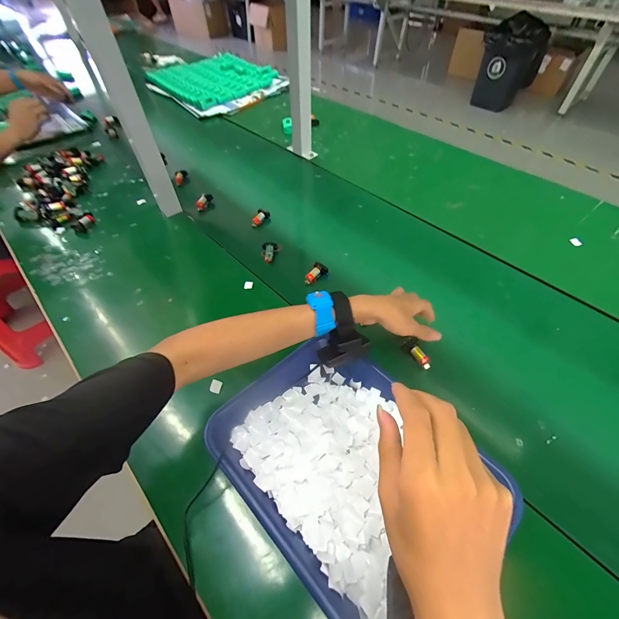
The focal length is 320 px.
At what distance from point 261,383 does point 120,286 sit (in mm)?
368

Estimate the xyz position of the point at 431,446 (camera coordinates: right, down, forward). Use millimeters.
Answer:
(77, 87, 202)

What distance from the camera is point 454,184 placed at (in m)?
0.837

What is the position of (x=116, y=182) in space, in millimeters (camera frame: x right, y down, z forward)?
(-541, -356, 891)

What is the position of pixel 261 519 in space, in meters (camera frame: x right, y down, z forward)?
(-0.054, 0.237, 0.359)

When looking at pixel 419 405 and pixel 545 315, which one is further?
pixel 545 315

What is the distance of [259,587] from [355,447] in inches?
7.22

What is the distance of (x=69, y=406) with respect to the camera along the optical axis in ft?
0.947

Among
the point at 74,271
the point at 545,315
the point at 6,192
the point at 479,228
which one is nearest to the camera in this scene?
the point at 545,315

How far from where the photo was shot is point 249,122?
41.53 inches

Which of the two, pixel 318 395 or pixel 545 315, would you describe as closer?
pixel 318 395

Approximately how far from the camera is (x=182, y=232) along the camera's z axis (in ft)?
2.395

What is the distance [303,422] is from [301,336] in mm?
131

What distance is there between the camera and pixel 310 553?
349 mm

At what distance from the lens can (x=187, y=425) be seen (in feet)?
1.530

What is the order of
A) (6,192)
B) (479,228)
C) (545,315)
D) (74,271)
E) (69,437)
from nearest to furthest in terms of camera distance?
(69,437)
(545,315)
(74,271)
(479,228)
(6,192)

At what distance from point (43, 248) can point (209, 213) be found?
36.7cm

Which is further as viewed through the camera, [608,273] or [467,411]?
[608,273]

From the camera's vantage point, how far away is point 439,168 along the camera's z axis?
2.898ft

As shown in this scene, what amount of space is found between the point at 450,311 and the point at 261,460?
421 mm

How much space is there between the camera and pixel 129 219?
77.0 cm

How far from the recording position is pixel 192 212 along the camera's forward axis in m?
0.782

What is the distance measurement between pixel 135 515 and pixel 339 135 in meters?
1.144
